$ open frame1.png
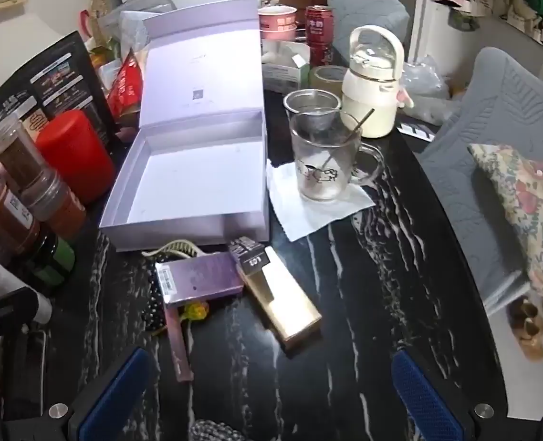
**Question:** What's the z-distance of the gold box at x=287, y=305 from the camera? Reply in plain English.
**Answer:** It's about 10.9 in away.

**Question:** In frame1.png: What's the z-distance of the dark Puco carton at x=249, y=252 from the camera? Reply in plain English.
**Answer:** 9.9 in, roughly.

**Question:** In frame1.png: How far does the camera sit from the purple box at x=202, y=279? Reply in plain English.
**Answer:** Maybe 12.1 in.

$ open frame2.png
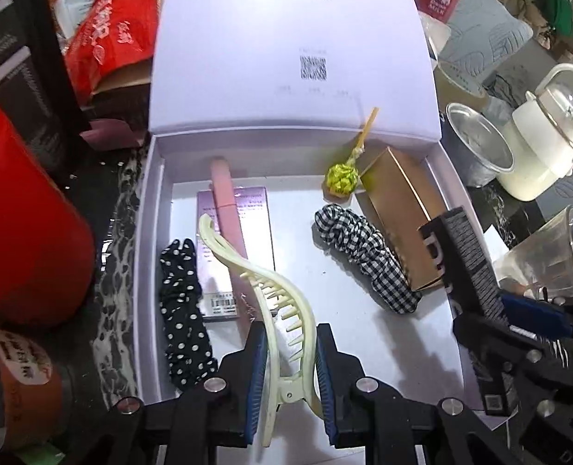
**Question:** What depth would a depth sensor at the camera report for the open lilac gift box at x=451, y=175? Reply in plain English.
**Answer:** Roughly 7.6 in from the viewpoint.

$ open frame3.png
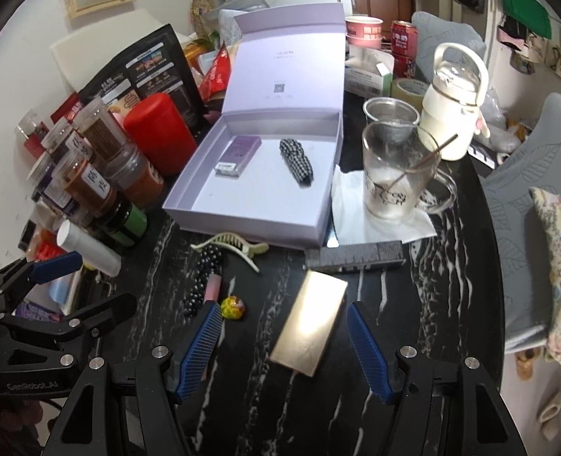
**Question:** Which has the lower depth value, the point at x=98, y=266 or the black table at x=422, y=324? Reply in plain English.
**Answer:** The black table at x=422, y=324 is closest.

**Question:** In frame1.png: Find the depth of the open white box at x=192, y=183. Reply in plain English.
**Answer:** Looks like 17.4 in.

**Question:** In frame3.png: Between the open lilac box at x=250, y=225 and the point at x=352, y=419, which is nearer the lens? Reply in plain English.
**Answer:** The point at x=352, y=419 is closer to the camera.

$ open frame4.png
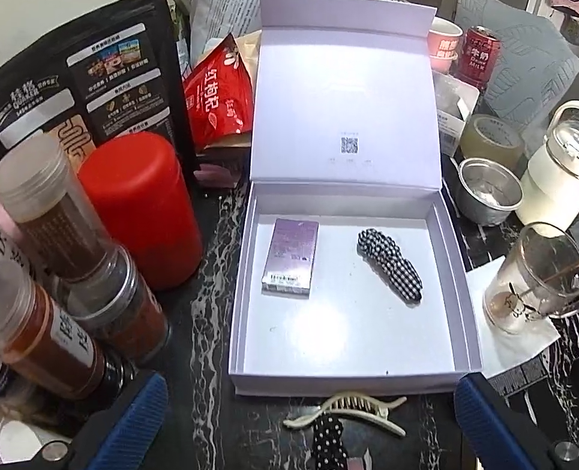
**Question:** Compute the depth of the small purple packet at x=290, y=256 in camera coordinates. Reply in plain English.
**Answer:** The camera is 15.4 in from the small purple packet at x=290, y=256.

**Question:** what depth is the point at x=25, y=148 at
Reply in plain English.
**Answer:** Around 8.0 in.

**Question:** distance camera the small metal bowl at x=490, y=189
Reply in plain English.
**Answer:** The camera is 18.3 in from the small metal bowl at x=490, y=189.

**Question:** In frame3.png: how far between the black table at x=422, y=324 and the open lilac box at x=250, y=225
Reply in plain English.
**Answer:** They're about 9.0 in apart.

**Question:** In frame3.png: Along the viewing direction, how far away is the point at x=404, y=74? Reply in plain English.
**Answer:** It's 16.4 in away.

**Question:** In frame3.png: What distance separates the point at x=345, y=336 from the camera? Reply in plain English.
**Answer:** I'd estimate 8.9 in.

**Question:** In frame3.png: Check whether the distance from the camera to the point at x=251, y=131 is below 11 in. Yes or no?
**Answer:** no

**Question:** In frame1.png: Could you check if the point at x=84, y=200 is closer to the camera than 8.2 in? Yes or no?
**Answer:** no

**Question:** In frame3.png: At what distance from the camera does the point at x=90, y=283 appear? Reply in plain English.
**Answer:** It's 13.2 in away.

